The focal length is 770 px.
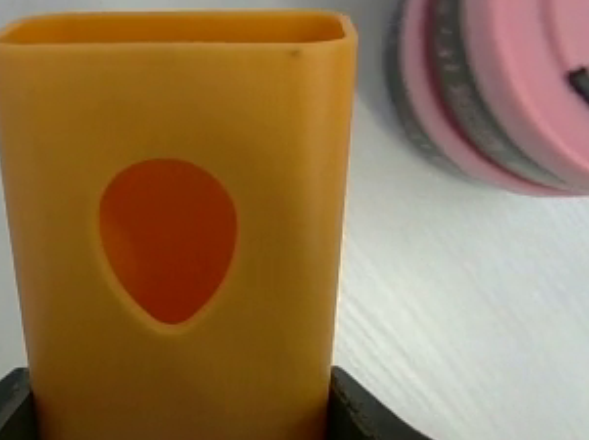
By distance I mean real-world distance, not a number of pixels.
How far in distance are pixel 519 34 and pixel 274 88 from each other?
142 millimetres

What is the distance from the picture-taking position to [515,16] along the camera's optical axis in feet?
0.75

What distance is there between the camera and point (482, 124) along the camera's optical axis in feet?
0.89

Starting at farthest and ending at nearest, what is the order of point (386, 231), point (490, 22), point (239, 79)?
point (386, 231) → point (490, 22) → point (239, 79)

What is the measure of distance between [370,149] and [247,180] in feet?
0.89

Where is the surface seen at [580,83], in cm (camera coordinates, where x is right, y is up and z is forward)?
(7.8, 3.7, 23.0)

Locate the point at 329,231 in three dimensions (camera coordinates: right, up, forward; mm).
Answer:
(5, -2, 116)

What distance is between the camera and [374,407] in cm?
12.2

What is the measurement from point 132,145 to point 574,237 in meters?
0.32

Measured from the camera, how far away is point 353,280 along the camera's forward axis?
14.85 inches

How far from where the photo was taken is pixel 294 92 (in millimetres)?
106

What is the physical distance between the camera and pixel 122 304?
0.11 m

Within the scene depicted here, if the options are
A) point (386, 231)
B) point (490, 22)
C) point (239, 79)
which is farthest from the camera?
point (386, 231)

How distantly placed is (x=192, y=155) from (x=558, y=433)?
33.9 cm

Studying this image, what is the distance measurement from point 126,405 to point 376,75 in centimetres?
28.1

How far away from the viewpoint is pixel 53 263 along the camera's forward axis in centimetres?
11.1

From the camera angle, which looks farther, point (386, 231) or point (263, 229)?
point (386, 231)

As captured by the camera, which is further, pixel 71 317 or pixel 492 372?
pixel 492 372

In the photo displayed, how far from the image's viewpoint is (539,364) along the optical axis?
15.33 inches

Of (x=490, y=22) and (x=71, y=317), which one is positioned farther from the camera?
(x=490, y=22)

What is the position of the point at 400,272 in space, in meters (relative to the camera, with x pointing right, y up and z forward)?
(0.050, -0.026, 0.380)

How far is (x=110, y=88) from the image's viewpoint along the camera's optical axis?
10.3 cm
